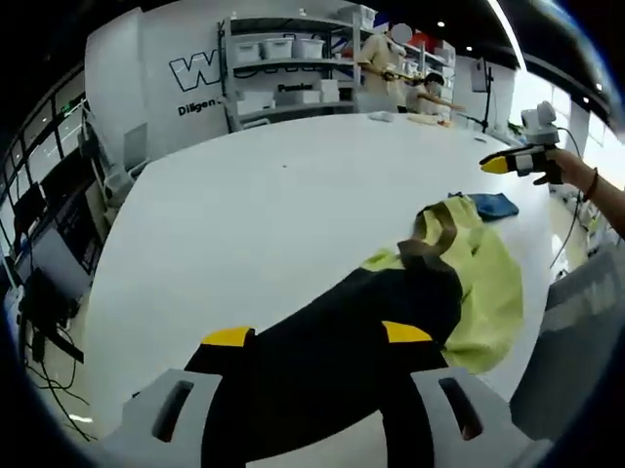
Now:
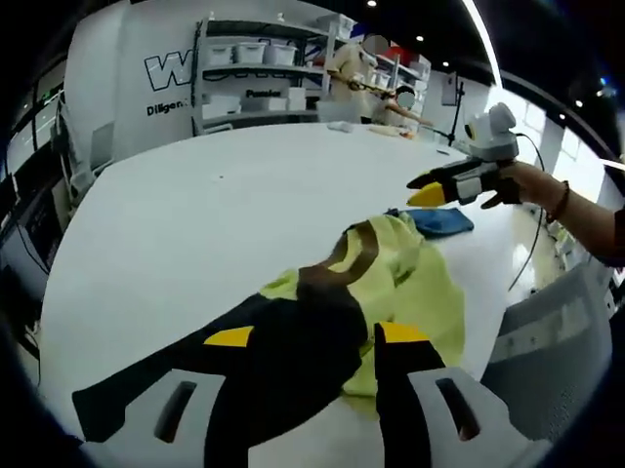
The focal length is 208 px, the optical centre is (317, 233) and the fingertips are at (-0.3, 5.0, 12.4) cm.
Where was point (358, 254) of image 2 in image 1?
[441, 231]
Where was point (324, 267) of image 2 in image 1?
[418, 241]
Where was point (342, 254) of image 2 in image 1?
[422, 233]
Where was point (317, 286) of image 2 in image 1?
[419, 256]
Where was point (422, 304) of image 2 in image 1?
[488, 277]
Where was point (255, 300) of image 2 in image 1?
[358, 275]
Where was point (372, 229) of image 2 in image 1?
[447, 209]
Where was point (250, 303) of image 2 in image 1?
[353, 278]
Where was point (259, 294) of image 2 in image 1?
[361, 269]
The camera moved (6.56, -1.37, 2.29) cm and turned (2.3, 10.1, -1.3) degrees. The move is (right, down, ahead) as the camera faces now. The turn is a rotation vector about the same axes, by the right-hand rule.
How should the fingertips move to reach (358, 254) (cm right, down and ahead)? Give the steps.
In image 1: (441, 231)
Lens distortion: too large to triangulate
Depth ≈ 22.0 cm
Right of the camera ≈ 4.5 cm
Down from the camera ≈ 2.3 cm
From the fingertips = (right, down, depth) - fingertips = (4.5, 2.3, 22.0) - (-0.3, 5.0, 12.4) = (4.8, -2.7, 9.6) cm
Between the fingers? no
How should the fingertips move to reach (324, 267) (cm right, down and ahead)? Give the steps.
In image 1: (418, 241)
Lens distortion: too large to triangulate
Depth ≈ 20.9 cm
Right of the camera = (x - centre x) · depth / focal length = (324 - 317) · 20.9 / 208 = 0.7 cm
Down from the camera = (y - centre y) · depth / focal length = (267 - 233) · 20.9 / 208 = 3.4 cm
From the fingertips = (right, down, depth) - fingertips = (0.7, 3.4, 20.9) - (-0.3, 5.0, 12.4) = (1.0, -1.6, 8.5) cm
Between the fingers? no
